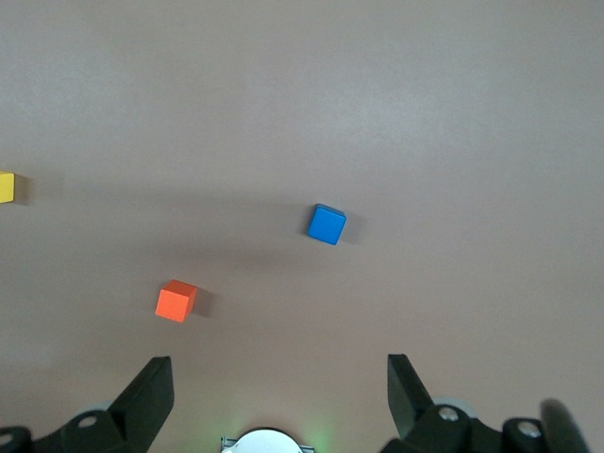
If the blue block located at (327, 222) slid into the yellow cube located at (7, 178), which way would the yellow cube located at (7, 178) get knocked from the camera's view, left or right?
left
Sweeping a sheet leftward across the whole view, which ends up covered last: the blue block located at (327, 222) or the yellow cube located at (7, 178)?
the yellow cube
